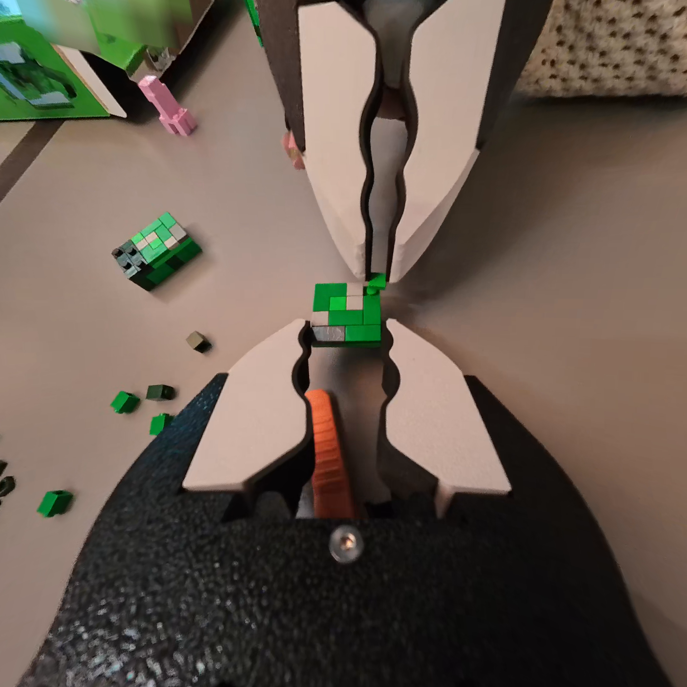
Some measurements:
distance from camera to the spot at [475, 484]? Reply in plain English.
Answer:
Maybe 63 mm.
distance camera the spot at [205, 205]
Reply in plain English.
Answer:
Roughly 227 mm from the viewpoint.
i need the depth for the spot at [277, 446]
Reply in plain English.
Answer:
About 71 mm from the camera.
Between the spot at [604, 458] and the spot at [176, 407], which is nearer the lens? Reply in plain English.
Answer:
The spot at [604, 458] is the nearer one.
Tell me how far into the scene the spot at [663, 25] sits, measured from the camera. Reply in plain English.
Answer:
It's 137 mm away.
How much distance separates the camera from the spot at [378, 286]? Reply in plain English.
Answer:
Around 135 mm.
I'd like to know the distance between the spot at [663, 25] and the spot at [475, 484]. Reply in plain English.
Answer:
Approximately 232 mm.
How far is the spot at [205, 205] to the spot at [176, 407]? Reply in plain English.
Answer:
About 158 mm.
